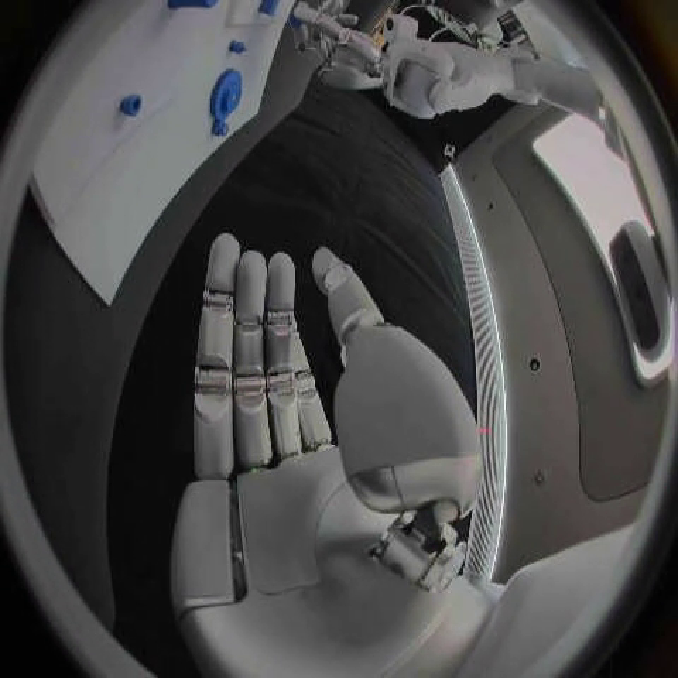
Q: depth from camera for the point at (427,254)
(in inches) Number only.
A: 49.3
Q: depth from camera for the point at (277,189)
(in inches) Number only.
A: 29.4
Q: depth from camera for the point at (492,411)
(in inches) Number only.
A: 43.3
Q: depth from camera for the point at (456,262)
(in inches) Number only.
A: 60.7
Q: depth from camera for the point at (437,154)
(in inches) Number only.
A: 81.2
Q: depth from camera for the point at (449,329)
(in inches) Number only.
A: 45.7
